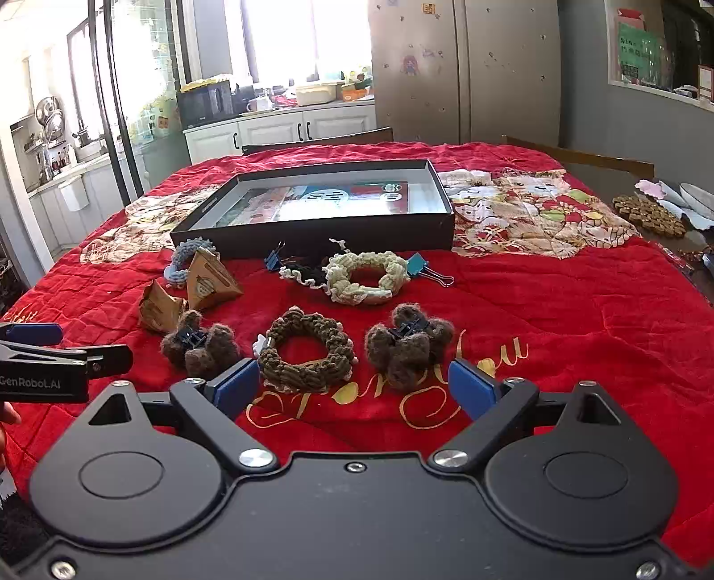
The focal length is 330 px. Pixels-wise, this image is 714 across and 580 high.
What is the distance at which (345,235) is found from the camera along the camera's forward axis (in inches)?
13.09

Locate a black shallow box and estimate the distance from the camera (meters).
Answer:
(313, 237), 0.336 meters

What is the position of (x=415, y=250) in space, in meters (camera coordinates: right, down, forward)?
(0.061, -0.032, 0.335)

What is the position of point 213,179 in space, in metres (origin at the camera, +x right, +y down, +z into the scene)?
(-0.311, -0.225, 0.659)

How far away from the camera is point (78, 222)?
2.348 meters

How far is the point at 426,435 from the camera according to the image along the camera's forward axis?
169 mm

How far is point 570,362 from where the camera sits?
192 mm

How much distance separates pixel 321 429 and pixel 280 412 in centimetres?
2.9

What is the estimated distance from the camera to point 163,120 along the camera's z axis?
1.891 meters

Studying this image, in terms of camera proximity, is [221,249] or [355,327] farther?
[221,249]

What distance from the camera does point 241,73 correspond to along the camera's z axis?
203.0 cm

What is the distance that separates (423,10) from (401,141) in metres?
0.661

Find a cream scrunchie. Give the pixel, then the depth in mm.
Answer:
[366,277], 292 mm

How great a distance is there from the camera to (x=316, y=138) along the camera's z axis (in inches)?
73.50

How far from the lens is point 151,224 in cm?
50.0

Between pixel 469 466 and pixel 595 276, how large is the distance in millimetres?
311

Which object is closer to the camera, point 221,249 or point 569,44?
point 221,249

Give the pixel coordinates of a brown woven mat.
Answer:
(649,217)

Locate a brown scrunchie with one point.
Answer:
[308, 353]

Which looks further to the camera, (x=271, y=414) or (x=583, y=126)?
(x=583, y=126)

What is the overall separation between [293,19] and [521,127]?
1767 millimetres
